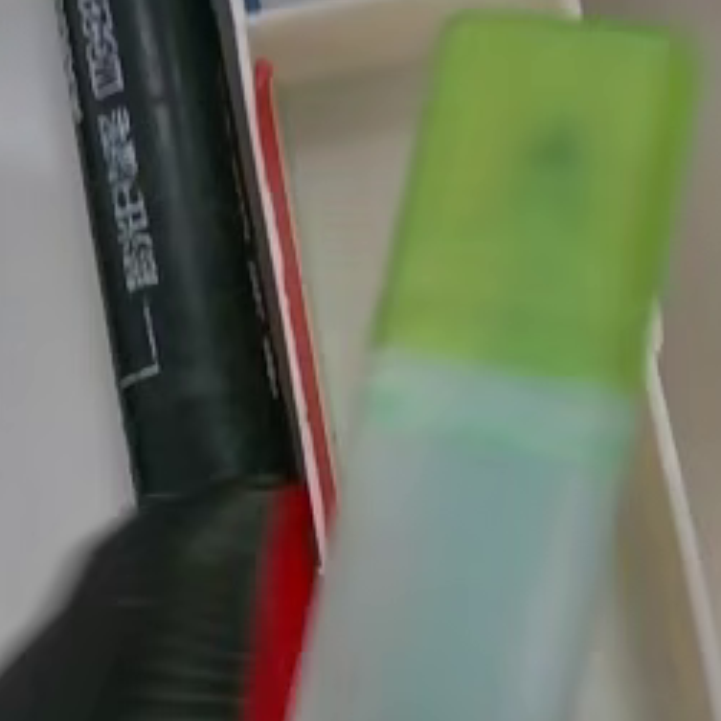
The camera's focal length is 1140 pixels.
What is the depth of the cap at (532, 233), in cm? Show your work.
True size ≈ 3.2 cm
Opposite edges: (505, 369), (577, 20)
Size in pixels = √((577 - 505)² + (369 - 20)²) = 356 px
Depth = focal length × true size / size in pixels = 1140 × 3.2 / 356 = 10.2 cm
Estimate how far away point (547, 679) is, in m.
0.097
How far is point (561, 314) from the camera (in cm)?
10.1
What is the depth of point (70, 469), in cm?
13.7
